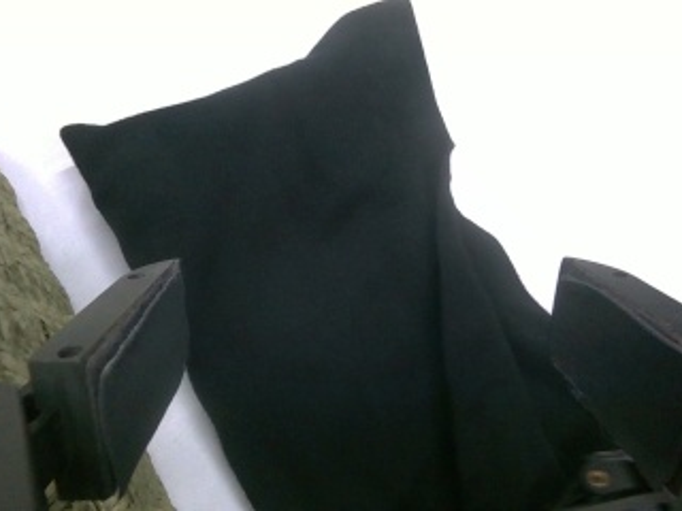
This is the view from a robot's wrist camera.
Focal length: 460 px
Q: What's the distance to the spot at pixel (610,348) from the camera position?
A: around 8.0cm
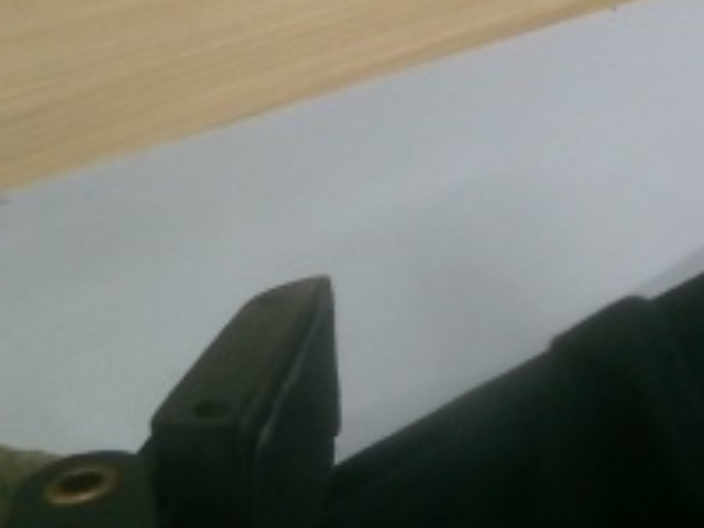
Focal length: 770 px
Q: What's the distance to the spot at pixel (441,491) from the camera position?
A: around 19.3cm
